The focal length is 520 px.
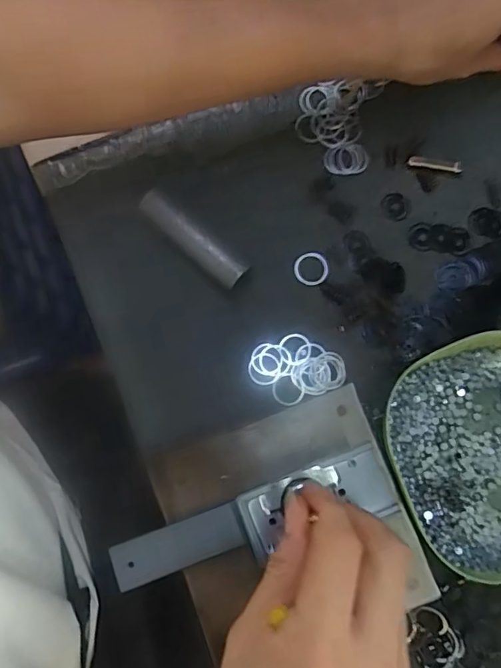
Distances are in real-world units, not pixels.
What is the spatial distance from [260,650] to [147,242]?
272 millimetres

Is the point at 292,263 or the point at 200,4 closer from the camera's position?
the point at 200,4

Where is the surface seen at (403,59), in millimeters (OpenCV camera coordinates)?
(98, -175, 333)

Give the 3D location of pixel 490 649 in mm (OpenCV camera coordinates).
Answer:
(159, 209, 346)

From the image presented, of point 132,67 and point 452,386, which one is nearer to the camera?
point 132,67

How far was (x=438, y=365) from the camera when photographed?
0.37 m

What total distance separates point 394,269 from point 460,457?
143mm

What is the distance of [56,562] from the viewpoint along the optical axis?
1.310 feet

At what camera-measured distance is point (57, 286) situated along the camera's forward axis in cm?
92.7

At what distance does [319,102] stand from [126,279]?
21.2 centimetres

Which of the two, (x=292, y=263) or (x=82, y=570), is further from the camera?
(x=82, y=570)

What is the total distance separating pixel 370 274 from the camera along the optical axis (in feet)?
1.29

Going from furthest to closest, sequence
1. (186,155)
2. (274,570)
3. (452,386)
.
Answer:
(186,155)
(452,386)
(274,570)

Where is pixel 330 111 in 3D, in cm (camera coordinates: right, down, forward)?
(6.4, -17.9, 42.0)

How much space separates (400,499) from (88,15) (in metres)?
0.35

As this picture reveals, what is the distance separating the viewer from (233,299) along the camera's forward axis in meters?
0.39

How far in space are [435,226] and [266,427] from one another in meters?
0.20

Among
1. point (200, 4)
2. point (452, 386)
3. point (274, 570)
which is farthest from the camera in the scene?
point (452, 386)

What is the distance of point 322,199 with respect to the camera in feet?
1.32

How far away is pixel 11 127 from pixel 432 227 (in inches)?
11.76

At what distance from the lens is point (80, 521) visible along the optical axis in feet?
1.56

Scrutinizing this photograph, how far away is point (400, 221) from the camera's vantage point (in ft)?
1.32

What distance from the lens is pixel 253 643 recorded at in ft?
0.74
